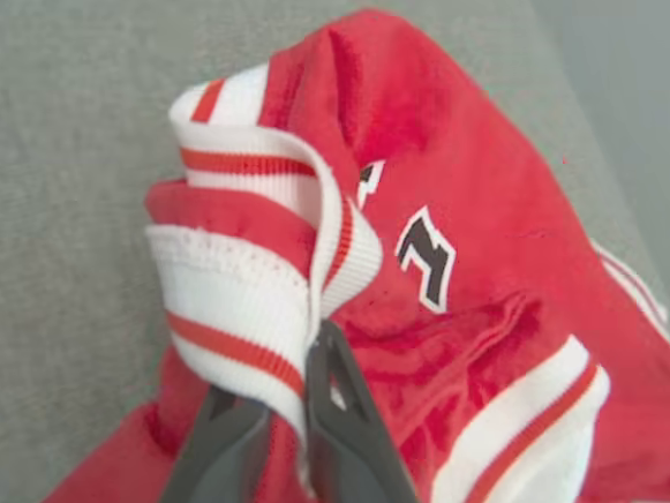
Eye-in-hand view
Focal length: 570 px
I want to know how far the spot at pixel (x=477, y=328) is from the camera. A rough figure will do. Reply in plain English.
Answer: Roughly 5 inches from the viewpoint.
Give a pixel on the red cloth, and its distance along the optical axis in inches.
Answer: (x=487, y=249), 6 inches
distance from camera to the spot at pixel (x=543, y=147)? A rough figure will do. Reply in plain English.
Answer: About 12 inches.
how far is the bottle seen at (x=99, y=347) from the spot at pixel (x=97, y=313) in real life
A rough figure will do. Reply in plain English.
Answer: I can't see the bottle here.
